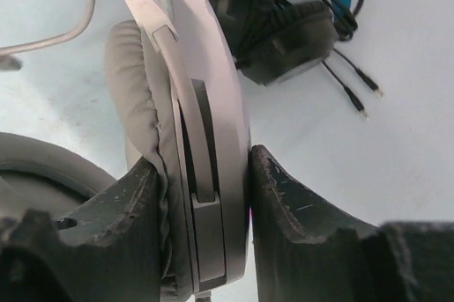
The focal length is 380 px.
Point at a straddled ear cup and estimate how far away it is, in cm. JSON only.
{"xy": [136, 65], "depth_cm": 12.7}
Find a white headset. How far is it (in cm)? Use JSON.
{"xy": [172, 77], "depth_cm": 11.6}
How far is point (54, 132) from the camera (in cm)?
35.8
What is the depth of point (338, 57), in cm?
44.9
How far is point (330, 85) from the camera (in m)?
0.442
